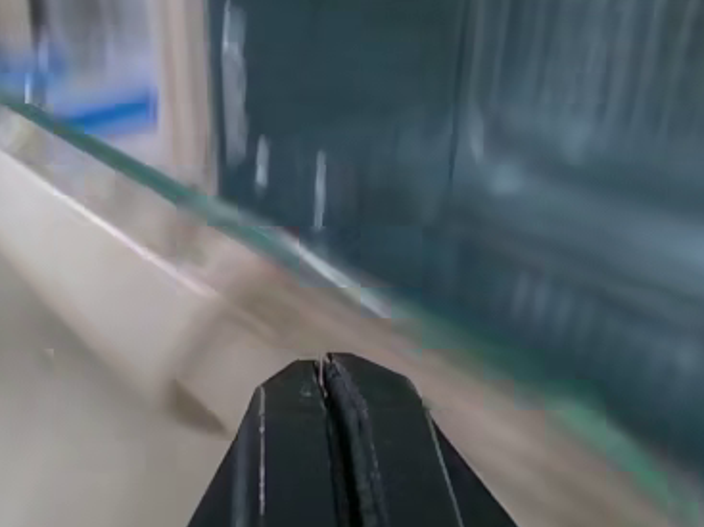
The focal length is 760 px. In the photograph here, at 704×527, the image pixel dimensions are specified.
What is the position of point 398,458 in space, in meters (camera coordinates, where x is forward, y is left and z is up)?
(0.069, -0.004, -0.018)

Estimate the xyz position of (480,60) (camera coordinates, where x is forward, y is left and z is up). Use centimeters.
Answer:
(33.2, -5.4, 8.6)

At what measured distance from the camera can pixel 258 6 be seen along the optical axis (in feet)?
1.019

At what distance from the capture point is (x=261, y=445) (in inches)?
2.76

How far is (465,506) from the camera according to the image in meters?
0.065

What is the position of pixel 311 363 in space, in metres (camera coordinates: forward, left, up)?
(0.091, 0.005, -0.012)

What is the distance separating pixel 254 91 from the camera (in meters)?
0.328

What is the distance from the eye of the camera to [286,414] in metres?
0.075

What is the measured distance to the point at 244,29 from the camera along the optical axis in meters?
0.318

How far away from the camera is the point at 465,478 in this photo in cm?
6.9

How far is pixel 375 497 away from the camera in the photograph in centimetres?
6.5

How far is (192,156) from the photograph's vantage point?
33.2 cm
